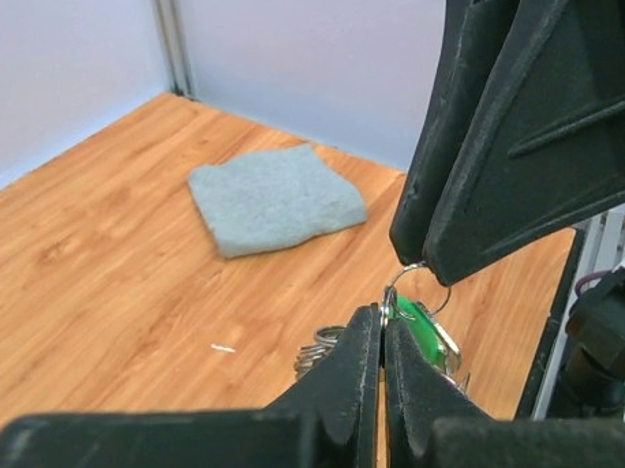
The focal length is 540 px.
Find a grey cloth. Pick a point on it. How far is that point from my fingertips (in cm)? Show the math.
Where the fingertips would meet: pixel (382, 326), depth: about 14.9 cm
Grey cloth: pixel (265, 199), depth: about 69.0 cm
Forward = object depth - fingertip depth = 69.0 - 14.9 = 54.1 cm
Right of the fingertips: about -15.4 cm
Down from the fingertips: about -9.6 cm
Straight-line distance = sqrt(forward^2 + right^2 + down^2) = sqrt(54.1^2 + (-15.4)^2 + (-9.6)^2) = 57.1 cm
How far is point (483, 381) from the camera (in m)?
0.55
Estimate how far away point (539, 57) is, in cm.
12.5
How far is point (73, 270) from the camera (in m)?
0.61
